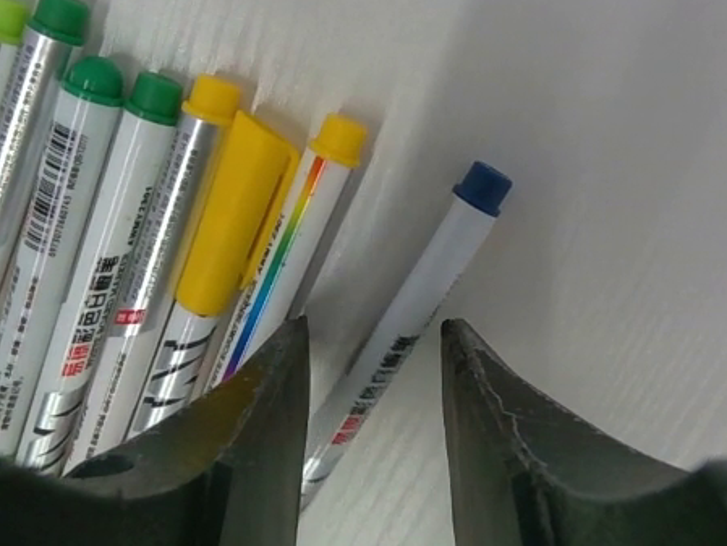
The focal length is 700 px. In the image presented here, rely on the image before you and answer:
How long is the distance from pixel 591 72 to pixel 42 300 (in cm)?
12.1

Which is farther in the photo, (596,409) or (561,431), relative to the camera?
(596,409)

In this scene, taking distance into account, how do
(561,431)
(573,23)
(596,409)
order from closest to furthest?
(561,431) → (573,23) → (596,409)

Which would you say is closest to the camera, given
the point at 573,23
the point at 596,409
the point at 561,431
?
the point at 561,431

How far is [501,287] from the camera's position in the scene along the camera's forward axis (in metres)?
0.149

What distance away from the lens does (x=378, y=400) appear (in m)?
0.159

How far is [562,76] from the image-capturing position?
0.135 metres

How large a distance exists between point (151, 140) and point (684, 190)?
10.7 centimetres

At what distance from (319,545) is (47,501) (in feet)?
0.469

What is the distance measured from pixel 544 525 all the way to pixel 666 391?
0.357 feet

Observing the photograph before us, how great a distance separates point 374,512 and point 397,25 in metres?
0.111

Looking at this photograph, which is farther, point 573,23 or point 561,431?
point 573,23

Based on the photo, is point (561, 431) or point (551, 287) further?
point (551, 287)

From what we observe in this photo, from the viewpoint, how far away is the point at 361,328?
0.500ft

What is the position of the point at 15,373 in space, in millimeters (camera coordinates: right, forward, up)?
(-75, 154, -22)

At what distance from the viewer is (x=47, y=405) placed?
0.155 meters

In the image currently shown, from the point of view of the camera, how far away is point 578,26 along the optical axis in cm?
13.2

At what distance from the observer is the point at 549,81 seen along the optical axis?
13.5 centimetres

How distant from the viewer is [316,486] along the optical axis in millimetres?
164

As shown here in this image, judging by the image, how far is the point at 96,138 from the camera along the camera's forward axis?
0.449ft

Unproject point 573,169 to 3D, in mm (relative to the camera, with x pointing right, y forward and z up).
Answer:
(43, 140, 21)

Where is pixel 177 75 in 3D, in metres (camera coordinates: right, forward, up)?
(-0.037, 0.141, 0.040)

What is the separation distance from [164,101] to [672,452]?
5.23 inches
